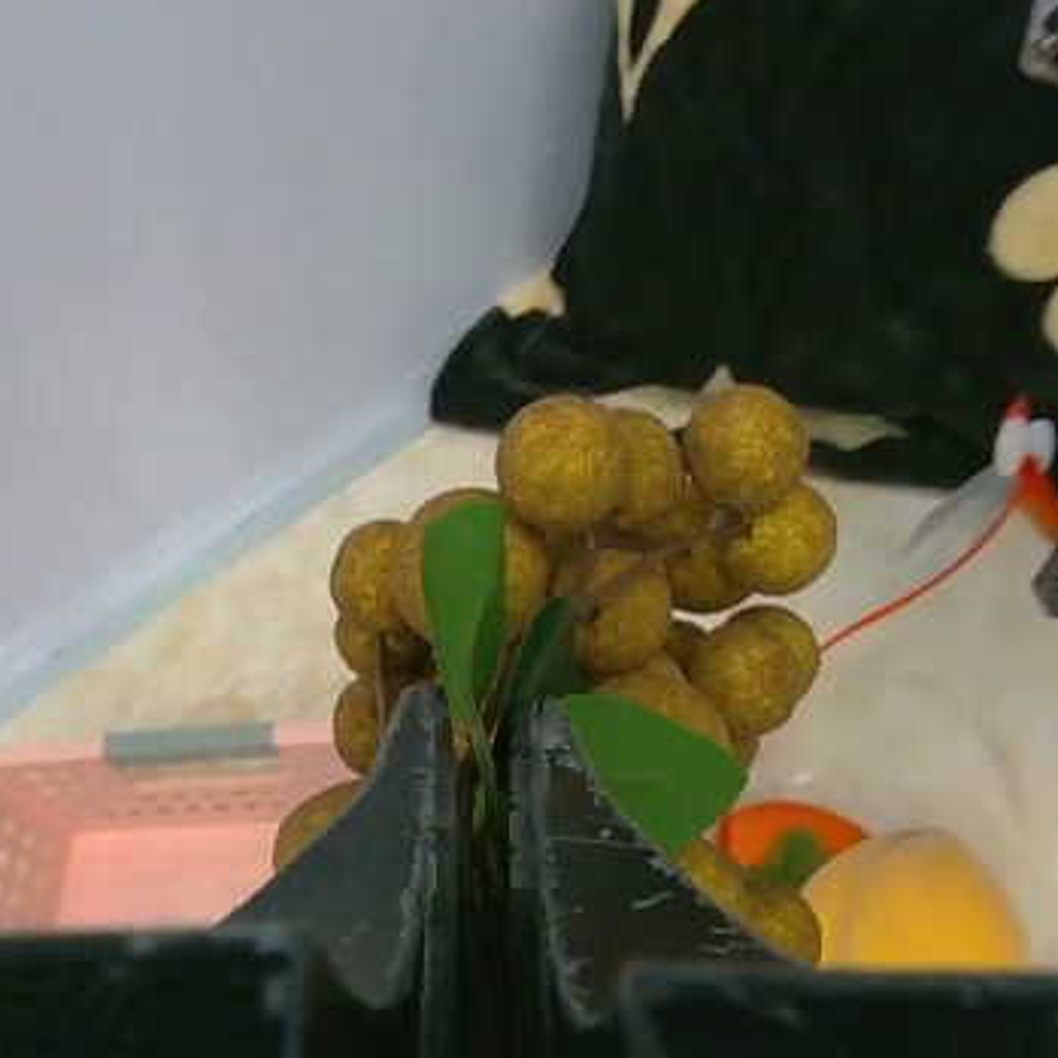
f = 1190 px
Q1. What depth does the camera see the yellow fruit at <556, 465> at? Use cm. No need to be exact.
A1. 18 cm

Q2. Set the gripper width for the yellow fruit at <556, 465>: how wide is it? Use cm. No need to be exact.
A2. 2 cm

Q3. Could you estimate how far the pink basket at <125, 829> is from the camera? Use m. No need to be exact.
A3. 0.59 m

